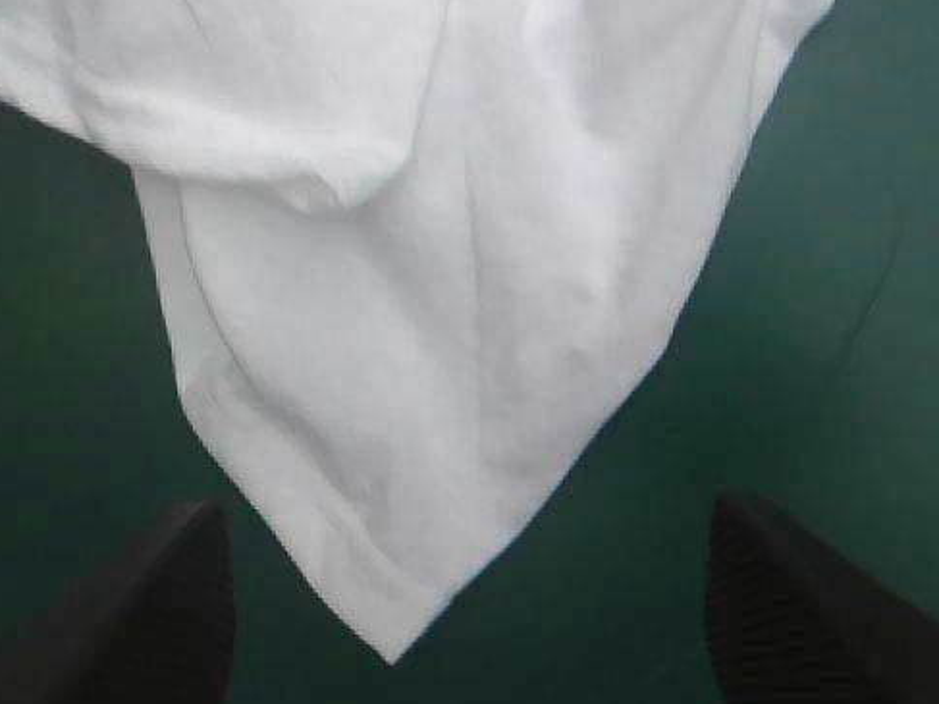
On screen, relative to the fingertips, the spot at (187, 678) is lower.
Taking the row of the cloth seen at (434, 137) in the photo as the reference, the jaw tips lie below it.
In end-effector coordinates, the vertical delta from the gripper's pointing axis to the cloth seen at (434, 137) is 1.3 inches up.
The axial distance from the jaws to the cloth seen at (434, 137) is 4.8 inches.
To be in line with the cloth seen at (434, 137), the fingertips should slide 0.2 inches left.
